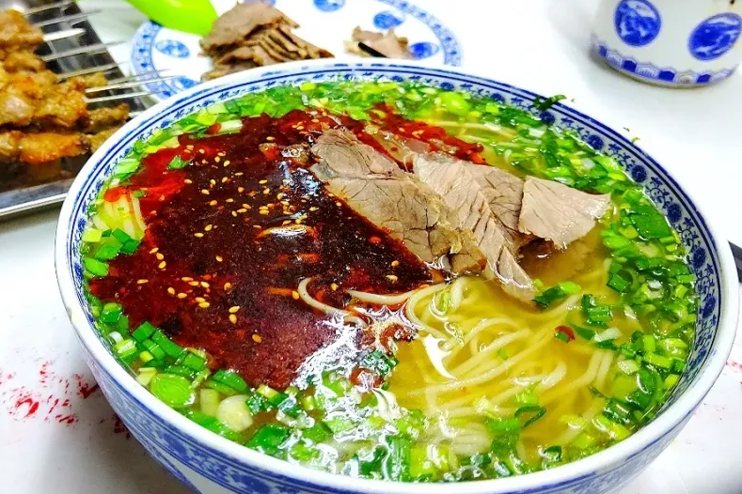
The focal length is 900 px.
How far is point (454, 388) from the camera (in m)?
0.268
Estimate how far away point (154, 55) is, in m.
0.488
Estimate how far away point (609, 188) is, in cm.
32.7
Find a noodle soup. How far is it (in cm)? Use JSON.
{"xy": [387, 284], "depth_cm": 29.1}
